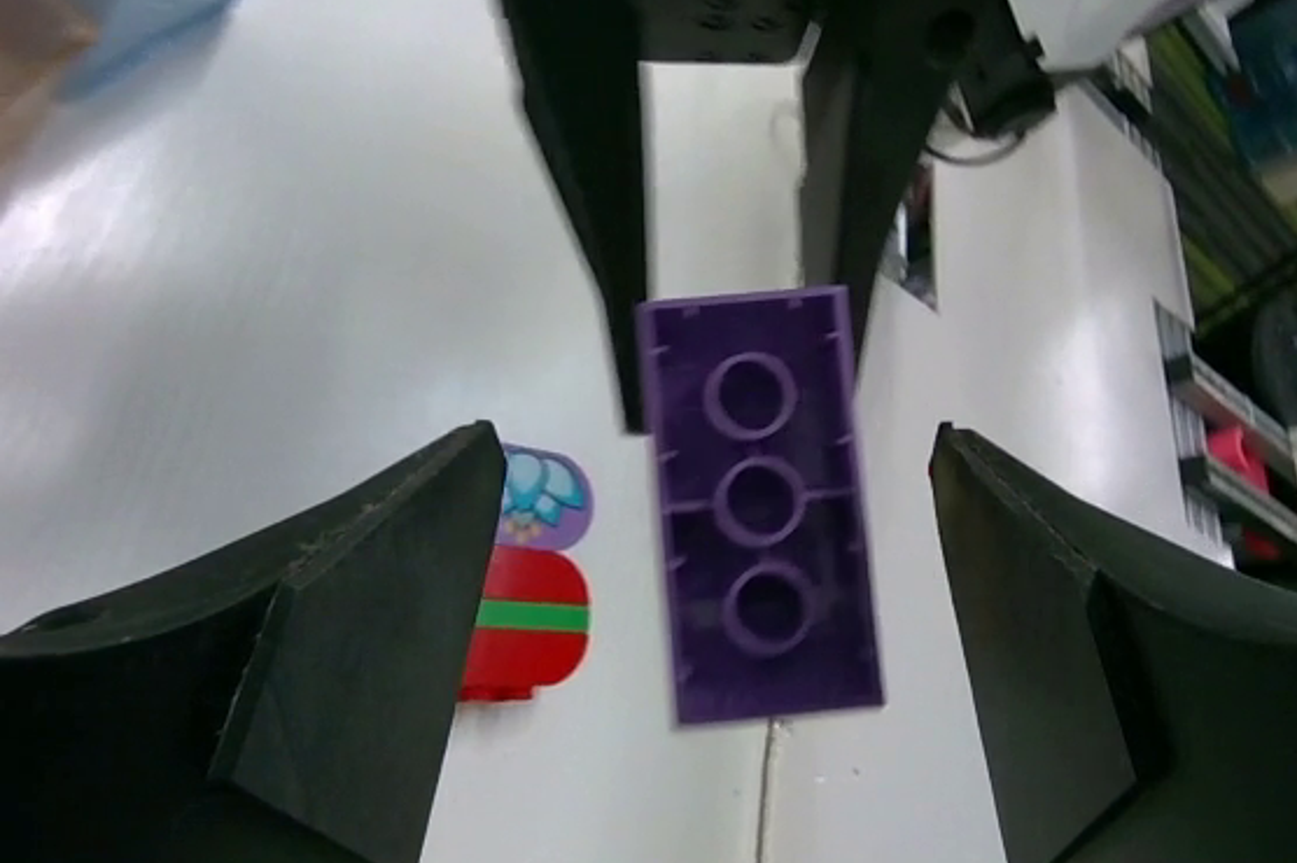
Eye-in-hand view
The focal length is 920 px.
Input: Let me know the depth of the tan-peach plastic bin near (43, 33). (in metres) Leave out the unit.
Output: 0.257
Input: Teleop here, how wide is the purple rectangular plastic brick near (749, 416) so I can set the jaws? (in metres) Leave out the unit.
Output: 0.031
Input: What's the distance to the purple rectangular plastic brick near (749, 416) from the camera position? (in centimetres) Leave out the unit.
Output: 14.5
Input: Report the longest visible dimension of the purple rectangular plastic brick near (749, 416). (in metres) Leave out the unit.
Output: 0.064
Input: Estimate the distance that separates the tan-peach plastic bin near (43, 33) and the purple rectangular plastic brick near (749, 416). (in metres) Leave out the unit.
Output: 0.250
